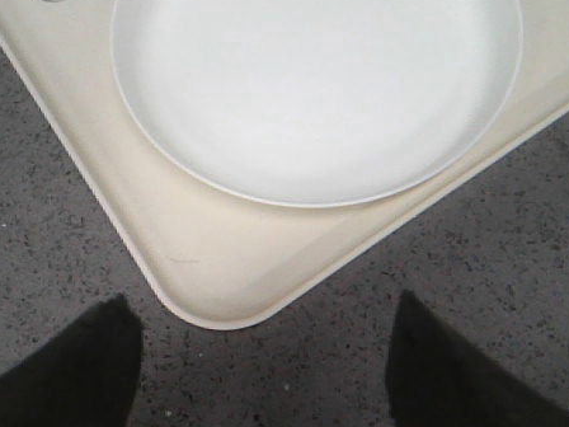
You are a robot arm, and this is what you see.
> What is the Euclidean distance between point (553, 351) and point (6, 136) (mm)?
About 252mm, straight-line.
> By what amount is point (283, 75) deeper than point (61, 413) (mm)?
It's 207mm farther away.
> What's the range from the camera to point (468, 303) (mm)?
Somewhere near 252mm.
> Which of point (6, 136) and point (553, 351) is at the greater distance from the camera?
The more distant is point (6, 136).
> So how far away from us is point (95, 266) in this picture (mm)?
The camera is 263mm from point (95, 266).
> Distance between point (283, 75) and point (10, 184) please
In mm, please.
Estimated: 135mm.
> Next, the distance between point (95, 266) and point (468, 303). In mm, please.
roughly 154mm
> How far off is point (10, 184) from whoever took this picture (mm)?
Roughly 279mm from the viewpoint.
